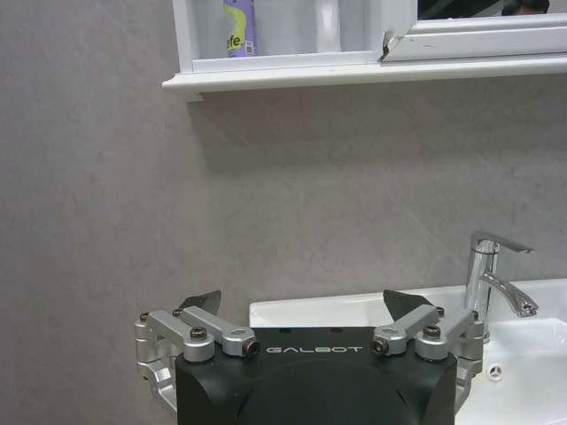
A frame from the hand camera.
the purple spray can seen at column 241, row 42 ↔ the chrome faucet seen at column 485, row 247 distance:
49 centimetres.
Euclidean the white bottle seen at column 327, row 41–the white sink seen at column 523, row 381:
62 centimetres.
